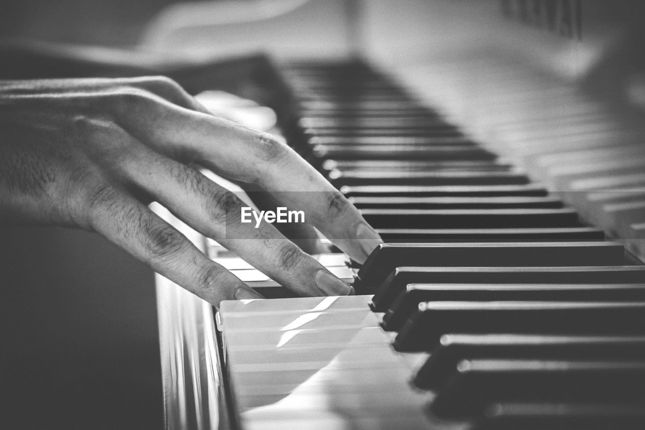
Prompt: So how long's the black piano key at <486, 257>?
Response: 3.6 inches

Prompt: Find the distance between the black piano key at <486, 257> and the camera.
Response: 16.7 inches

